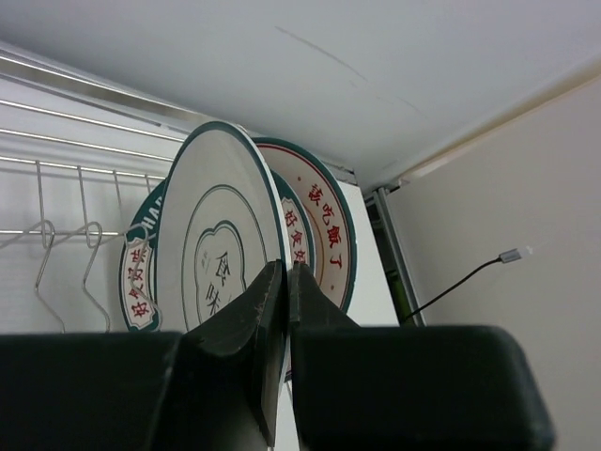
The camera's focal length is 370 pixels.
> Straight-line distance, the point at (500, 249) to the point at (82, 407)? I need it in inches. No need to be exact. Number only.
32
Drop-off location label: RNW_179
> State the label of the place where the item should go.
RNW_179
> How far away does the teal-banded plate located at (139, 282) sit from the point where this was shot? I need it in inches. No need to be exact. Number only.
12
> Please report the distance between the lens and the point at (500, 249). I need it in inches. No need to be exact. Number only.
29
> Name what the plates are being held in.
A wire dish rack
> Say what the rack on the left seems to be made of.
Metal wire
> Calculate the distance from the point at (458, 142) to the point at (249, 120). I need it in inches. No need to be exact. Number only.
19
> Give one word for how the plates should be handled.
Gently
